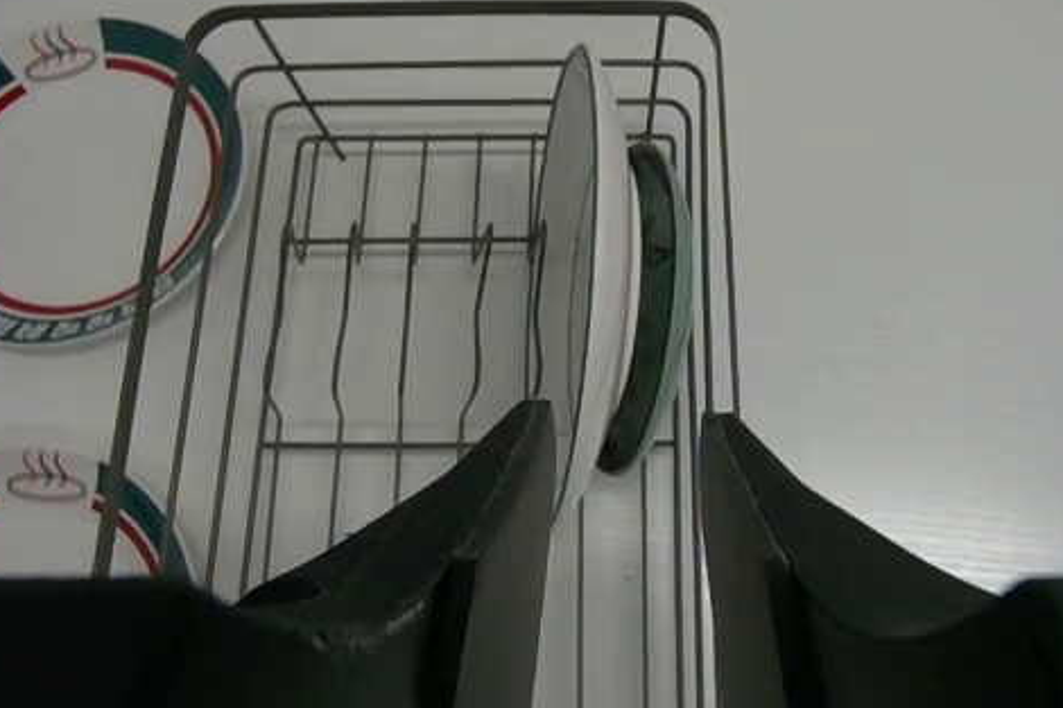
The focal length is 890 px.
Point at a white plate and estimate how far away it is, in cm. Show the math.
Location: (586, 202)
Edge pixels: (577, 501), (589, 51)
Span in the image = √((589 - 577)² + (501 - 51)²) = 450 px
Actual span ≈ 16.8 cm
Distance from the camera = focal length · actual span / span in the image = 890 · 16.8 / 450 = 33.2 cm
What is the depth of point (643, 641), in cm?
42.9
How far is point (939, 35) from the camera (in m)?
0.54
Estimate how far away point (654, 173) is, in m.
0.37
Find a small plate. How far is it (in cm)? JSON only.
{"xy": [28, 161], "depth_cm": 50.8}
